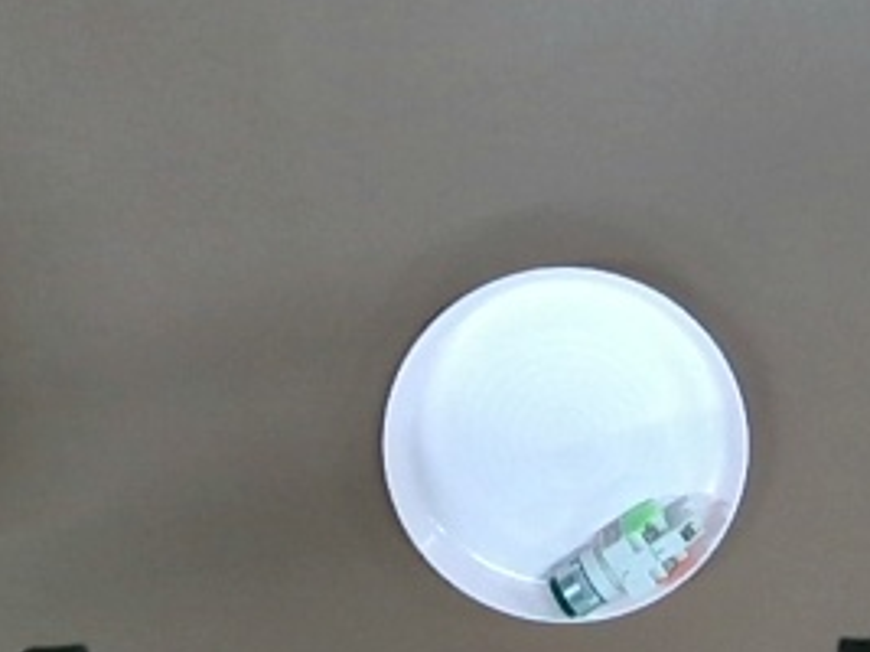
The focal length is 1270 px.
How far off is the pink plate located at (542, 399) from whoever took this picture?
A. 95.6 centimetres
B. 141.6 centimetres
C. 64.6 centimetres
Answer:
C.
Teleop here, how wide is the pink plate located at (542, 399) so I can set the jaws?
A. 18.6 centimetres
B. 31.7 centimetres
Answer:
A.
